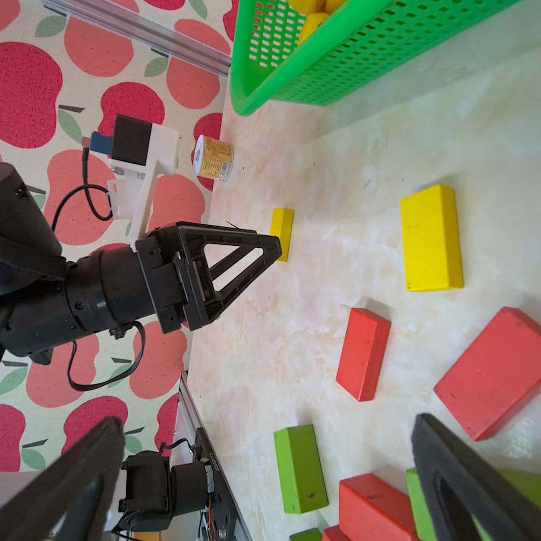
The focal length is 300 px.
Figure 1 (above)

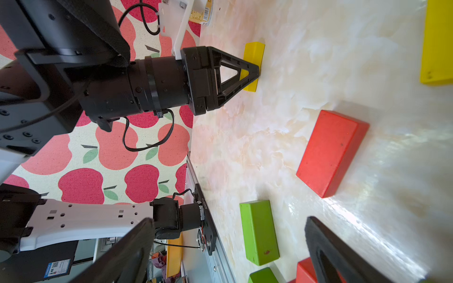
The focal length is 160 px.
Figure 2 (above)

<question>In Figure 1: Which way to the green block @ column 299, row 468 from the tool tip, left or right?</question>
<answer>right</answer>
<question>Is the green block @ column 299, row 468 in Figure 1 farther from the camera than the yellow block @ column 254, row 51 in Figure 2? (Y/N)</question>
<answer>Y</answer>
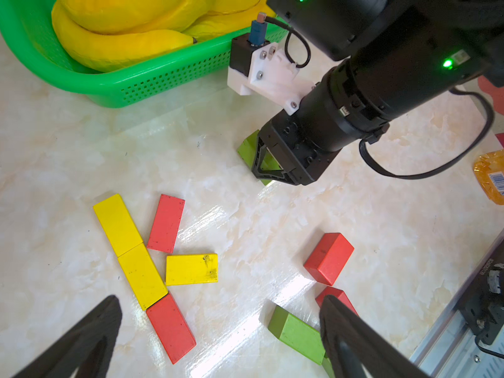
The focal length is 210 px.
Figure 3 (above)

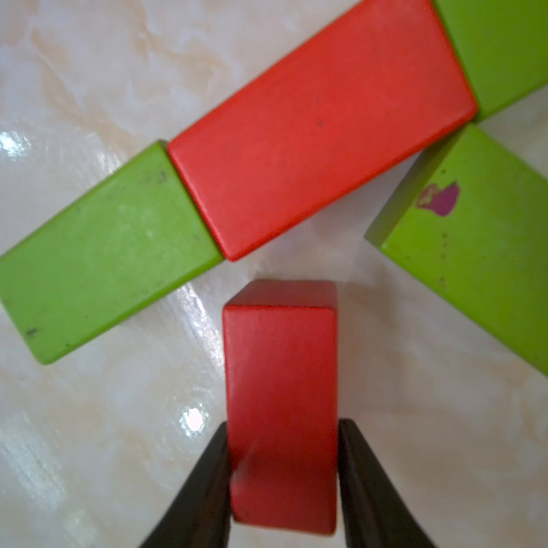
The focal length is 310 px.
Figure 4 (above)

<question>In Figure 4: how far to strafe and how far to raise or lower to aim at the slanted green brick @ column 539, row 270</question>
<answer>right 5.3 centimetres and up 5.8 centimetres</answer>
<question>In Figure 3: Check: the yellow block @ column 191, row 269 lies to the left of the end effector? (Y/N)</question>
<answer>Y</answer>
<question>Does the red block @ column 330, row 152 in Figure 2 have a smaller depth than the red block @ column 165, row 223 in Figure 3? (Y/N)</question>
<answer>Y</answer>
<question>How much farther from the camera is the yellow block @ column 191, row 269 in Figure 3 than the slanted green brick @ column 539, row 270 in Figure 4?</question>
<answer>18.0 centimetres</answer>
